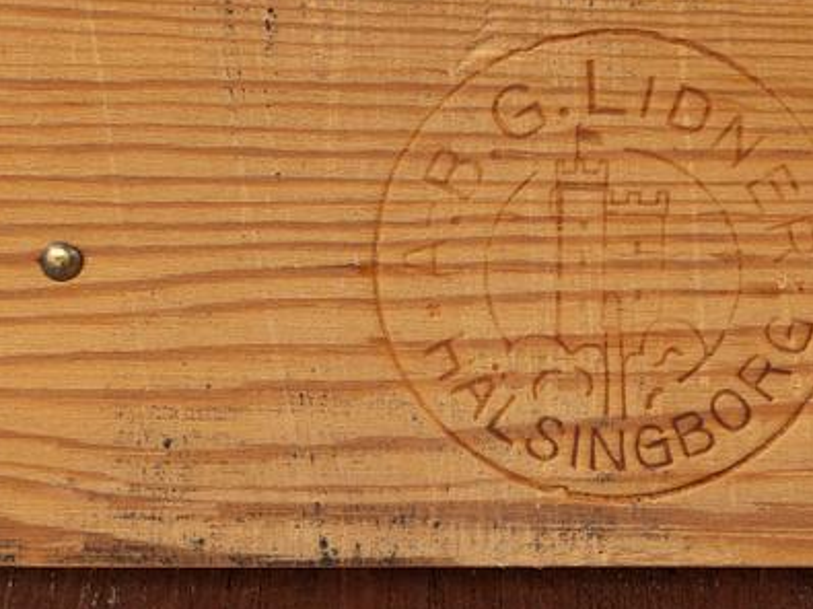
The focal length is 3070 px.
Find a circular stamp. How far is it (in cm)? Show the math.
Pixel: (612, 264)
Opposite edges: (439, 108), (789, 424)
Size in pixels = √((789 − 439)² + (424 − 108)²) = 472 px
Real size ≈ 4.3 cm
Depth = focal length × real size / size in pixels = 3070 × 4.3 / 472 = 28.0 cm
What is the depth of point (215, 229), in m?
0.280
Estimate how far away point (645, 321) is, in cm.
28.0
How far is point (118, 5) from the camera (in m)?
0.278
